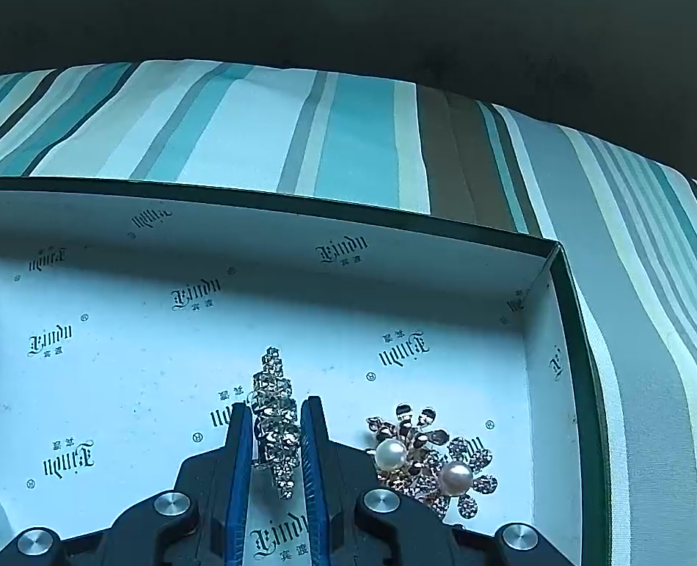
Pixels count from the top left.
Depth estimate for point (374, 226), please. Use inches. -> Roughly 6.0 in from the viewpoint.
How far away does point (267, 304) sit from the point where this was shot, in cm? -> About 16.1 cm from the camera.
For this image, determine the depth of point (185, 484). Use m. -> 0.079 m from the camera.
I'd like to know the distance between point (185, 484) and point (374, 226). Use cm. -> About 10.3 cm apart.
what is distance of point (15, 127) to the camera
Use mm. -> Maybe 256 mm.
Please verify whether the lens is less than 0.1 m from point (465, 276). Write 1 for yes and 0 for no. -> 0
